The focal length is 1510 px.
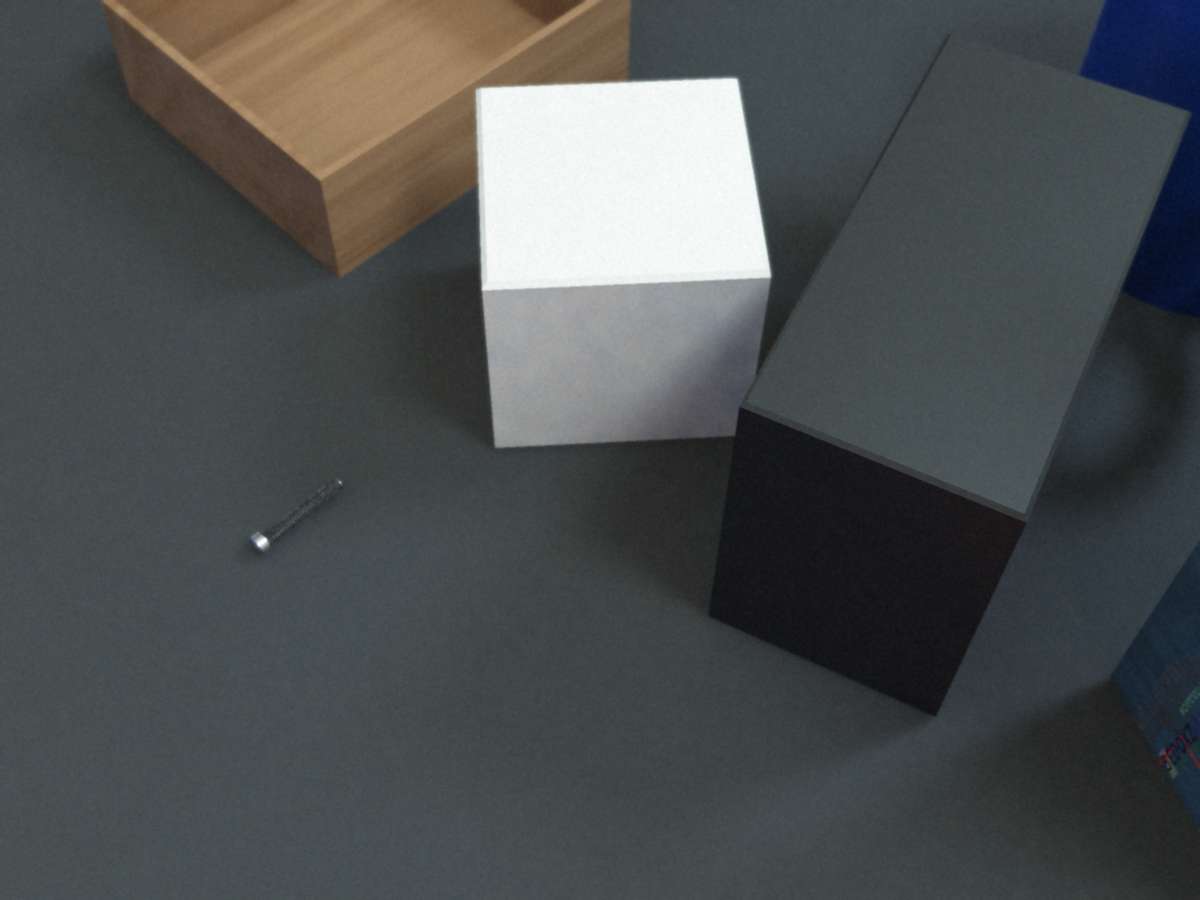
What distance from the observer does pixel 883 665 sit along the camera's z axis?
0.279m

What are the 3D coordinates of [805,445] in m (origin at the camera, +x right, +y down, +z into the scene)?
(0.032, -0.001, 0.238)

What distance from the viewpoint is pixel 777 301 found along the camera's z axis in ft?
1.124

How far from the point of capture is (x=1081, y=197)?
26.3cm

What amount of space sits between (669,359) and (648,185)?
3.4cm

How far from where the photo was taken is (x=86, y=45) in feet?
1.274

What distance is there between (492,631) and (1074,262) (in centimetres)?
12.8

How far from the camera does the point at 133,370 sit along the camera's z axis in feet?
1.081

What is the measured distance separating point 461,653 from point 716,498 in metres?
0.062

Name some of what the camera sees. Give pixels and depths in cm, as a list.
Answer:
- box (935, 368): 24.2 cm

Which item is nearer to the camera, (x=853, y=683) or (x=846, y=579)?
(x=846, y=579)

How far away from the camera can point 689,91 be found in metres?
0.304

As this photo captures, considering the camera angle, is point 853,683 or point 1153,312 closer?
point 853,683

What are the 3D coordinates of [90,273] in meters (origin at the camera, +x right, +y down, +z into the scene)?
(-0.117, -0.040, 0.345)

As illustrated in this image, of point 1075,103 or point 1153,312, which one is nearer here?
point 1075,103

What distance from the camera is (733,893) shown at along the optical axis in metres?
0.266

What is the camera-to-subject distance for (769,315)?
13.39 inches

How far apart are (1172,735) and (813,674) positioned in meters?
0.065
